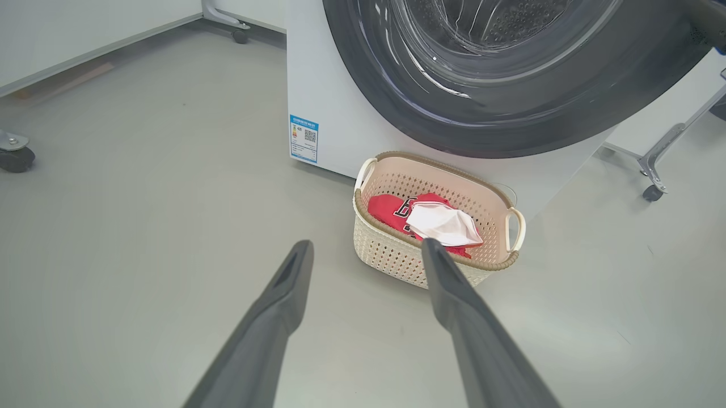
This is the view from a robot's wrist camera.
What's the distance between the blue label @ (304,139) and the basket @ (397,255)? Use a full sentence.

The segment joining the blue label @ (304,139) and the basket @ (397,255) has a length of 33.2 centimetres.

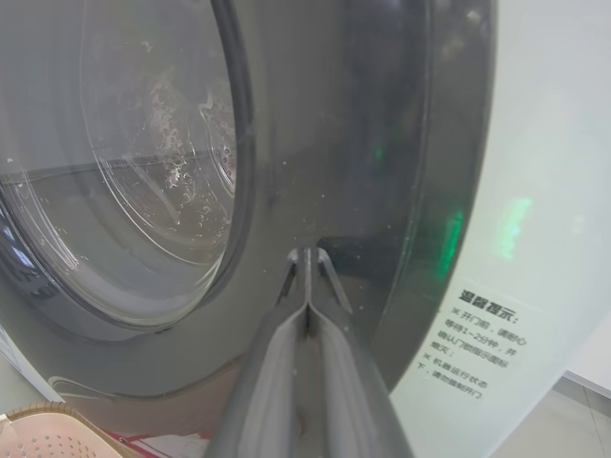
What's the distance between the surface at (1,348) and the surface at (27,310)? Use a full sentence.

The segment joining the surface at (1,348) and the surface at (27,310) has a length of 28.5 centimetres.

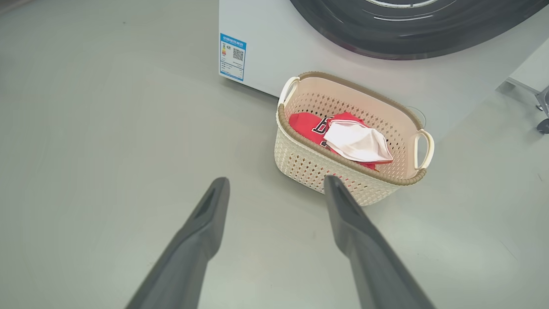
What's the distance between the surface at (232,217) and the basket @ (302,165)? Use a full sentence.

The segment joining the surface at (232,217) and the basket @ (302,165) has a length of 15.6 centimetres.

